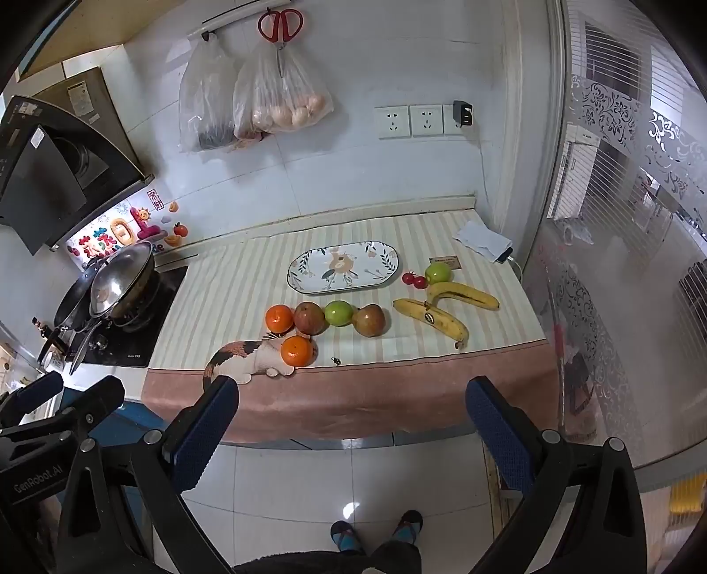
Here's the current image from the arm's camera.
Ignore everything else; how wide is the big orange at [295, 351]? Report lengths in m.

0.064

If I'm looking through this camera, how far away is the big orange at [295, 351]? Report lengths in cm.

51.8

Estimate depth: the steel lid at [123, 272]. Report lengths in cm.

61.4

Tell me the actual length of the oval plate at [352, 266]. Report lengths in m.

0.280

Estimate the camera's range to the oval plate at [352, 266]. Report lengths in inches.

27.2

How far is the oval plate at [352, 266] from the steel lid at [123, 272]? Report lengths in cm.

70.0

